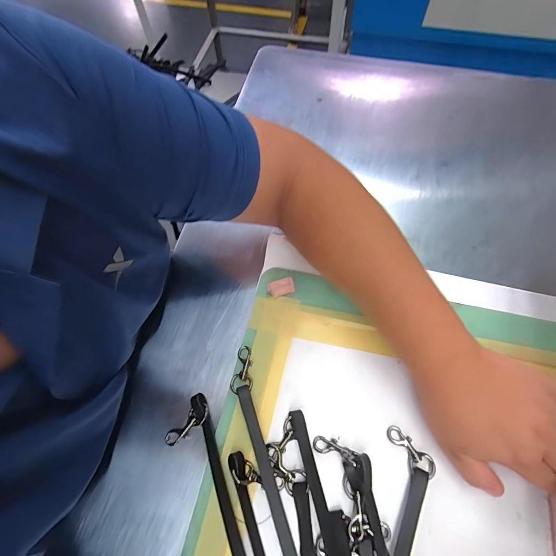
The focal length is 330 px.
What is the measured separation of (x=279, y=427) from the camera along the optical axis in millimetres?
328

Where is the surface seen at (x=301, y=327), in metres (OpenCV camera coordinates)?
(0.027, 0.057, 0.374)

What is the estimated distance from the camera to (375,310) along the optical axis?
30.5cm

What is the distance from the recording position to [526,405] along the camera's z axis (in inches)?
10.58

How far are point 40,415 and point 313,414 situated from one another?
0.234 metres

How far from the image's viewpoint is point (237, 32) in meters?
1.792

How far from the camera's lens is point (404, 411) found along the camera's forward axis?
0.334m

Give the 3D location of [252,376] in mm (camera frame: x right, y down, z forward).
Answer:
(-28, 106, 352)

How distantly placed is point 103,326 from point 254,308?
16.4 centimetres

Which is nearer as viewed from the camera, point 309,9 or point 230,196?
point 230,196

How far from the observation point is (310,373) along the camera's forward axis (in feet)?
1.163

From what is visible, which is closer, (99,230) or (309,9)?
(99,230)

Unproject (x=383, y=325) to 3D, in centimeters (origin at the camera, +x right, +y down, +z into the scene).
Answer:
(9.7, 4.4, 30.5)

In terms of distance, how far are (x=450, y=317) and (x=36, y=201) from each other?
0.322 meters

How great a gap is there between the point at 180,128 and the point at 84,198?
89 millimetres

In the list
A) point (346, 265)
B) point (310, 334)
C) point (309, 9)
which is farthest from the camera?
point (309, 9)

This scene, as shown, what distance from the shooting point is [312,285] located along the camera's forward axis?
1.311 ft

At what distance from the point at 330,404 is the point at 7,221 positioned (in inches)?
12.12

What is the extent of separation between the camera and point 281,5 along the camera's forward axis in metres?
2.152

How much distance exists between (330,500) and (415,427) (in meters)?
0.107

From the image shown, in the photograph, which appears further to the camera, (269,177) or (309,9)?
(309,9)

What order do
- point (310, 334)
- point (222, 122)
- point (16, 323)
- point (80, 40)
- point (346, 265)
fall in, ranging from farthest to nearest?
point (310, 334)
point (346, 265)
point (222, 122)
point (80, 40)
point (16, 323)

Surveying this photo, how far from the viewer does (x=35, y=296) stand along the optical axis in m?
0.196
